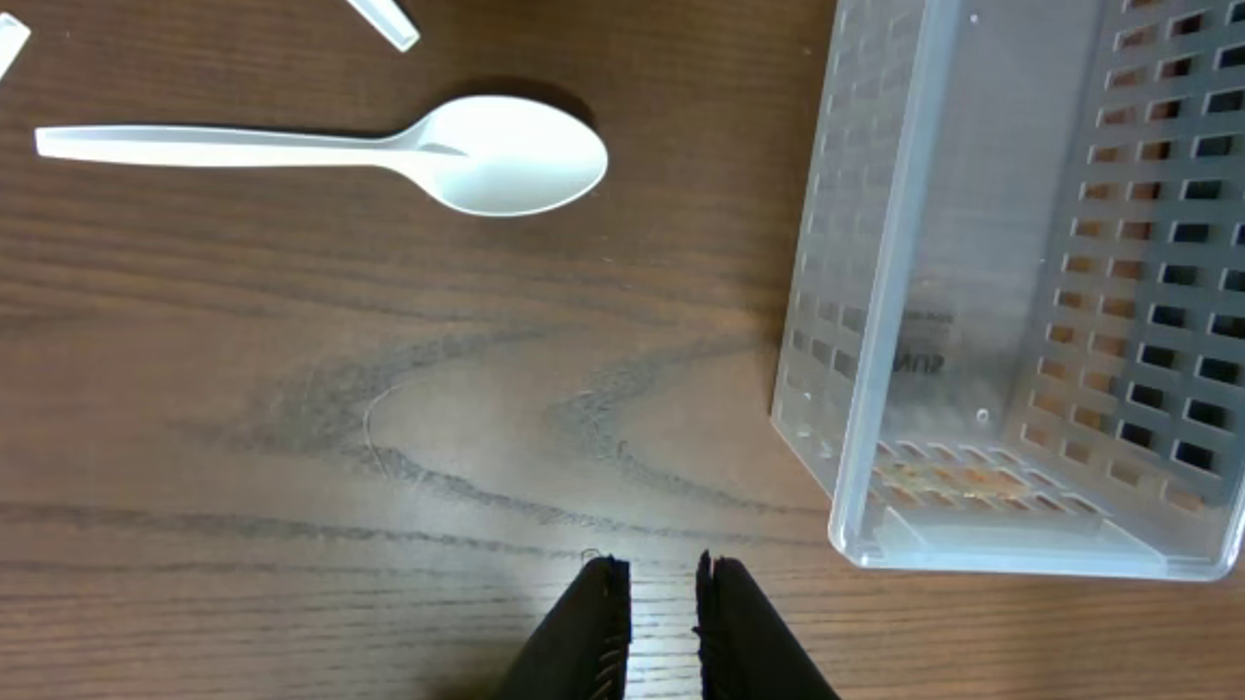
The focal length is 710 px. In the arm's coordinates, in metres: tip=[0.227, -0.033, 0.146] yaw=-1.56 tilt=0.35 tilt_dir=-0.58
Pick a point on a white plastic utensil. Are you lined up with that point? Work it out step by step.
White plastic utensil: at (398, 31)
Spot straight below the gripper: (562, 368)
Error right in the image ≈ -0.050 m
Error up in the image ≈ 0.110 m
Image right, in the arm's axes = (cos(yaw), sin(yaw)) = (cos(-1.56), sin(-1.56)) = (0.011, -1.000)
Image up, in the arm's axes = (-sin(yaw), cos(yaw)) = (1.000, 0.011)
Move = error right · image right + error up · image up = -0.050 · (0.011, -1.000) + 0.110 · (1.000, 0.011) = (0.109, 0.051) m
Goal = tip + move = (0.227, -0.033) + (0.109, 0.051) = (0.336, 0.018) m
Length of the move = √(0.109² + 0.051²) = 0.120 m
Lined up (within 0.02 m)? 0.120 ≥ 0.02, so no
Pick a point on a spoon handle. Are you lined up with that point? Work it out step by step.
Spoon handle: at (171, 147)
Spot straight below the gripper: (562, 368)
Error right in the image ≈ -0.118 m
Error up in the image ≈ 0.072 m
Image right, in the arm's axes = (cos(yaw), sin(yaw)) = (cos(-1.56), sin(-1.56)) = (0.011, -1.000)
Image up, in the arm's axes = (-sin(yaw), cos(yaw)) = (1.000, 0.011)
Move = error right · image right + error up · image up = -0.118 · (0.011, -1.000) + 0.072 · (1.000, 0.011) = (0.071, 0.119) m
Goal = tip + move = (0.227, -0.033) + (0.071, 0.119) = (0.298, 0.086) m
Length of the move = √(0.071² + 0.119²) = 0.139 m
Lined up (within 0.02 m)? 0.139 ≥ 0.02, so no
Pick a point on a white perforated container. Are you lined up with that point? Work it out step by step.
White perforated container: at (1071, 208)
Spot straight below the gripper: (562, 368)
Error right in the image ≈ 0.192 m
Error up in the image ≈ 0.060 m
Image right, in the arm's axes = (cos(yaw), sin(yaw)) = (cos(-1.56), sin(-1.56)) = (0.011, -1.000)
Image up, in the arm's axes = (-sin(yaw), cos(yaw)) = (1.000, 0.011)
Move = error right · image right + error up · image up = 0.192 · (0.011, -1.000) + 0.060 · (1.000, 0.011) = (0.062, -0.191) m
Goal = tip + move = (0.227, -0.033) + (0.062, -0.191) = (0.289, -0.224) m
Length of the move = √(0.062² + (-0.191)²) = 0.201 m
Lined up (within 0.02 m)? 0.201 ≥ 0.02, so no
